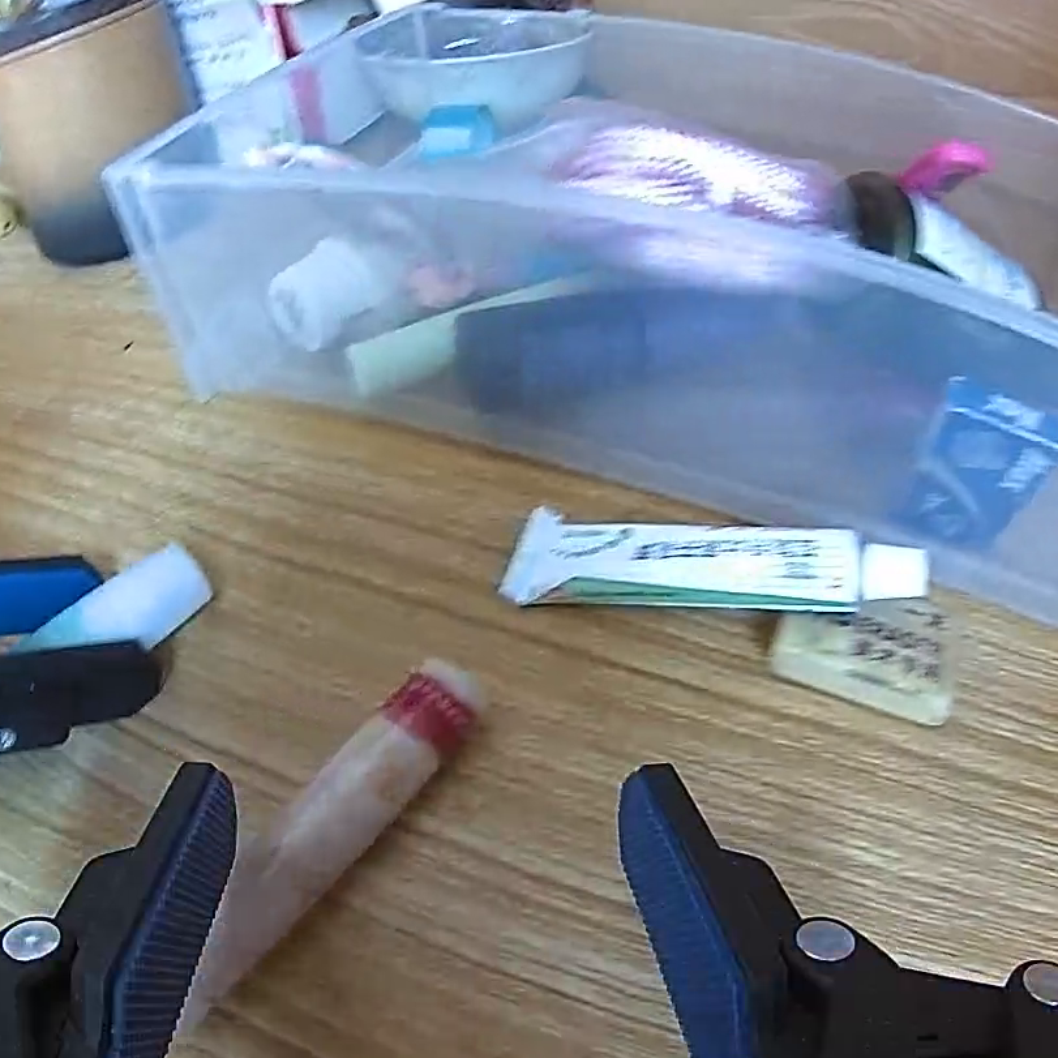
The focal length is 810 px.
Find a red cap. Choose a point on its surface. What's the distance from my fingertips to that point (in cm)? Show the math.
Where the fingertips would meet: pixel (428, 805), depth ≈ 12.9 cm
Red cap: pixel (433, 709), depth ≈ 14.1 cm
Ahead = object depth - fingertip depth = 14.1 - 12.9 = 1.2 cm
Right of the fingertips ≈ 0.1 cm
Down from the fingertips ≈ -1.4 cm
Distance = √(ahead² + right² + down²) = √(1.2² + 0.1² + (-1.4)²) = 1.8 cm
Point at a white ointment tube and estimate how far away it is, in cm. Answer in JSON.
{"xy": [699, 564], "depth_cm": 14.6}
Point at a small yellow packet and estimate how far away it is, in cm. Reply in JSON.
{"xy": [869, 662], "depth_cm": 13.6}
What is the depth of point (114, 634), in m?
0.161
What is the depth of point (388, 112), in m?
0.258
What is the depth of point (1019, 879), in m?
0.113
